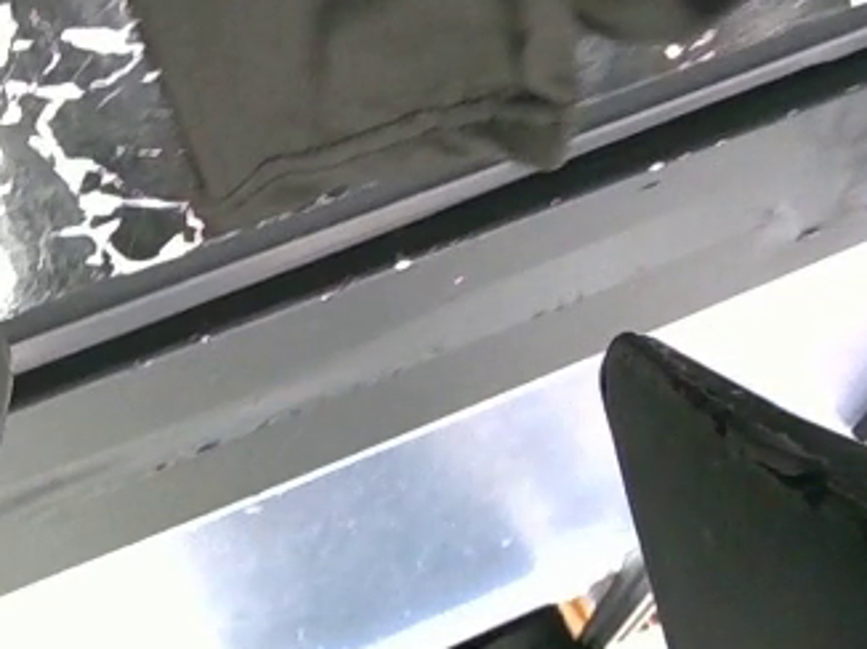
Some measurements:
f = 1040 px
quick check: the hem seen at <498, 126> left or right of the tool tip right
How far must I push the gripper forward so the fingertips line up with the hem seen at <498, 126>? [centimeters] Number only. 8.4
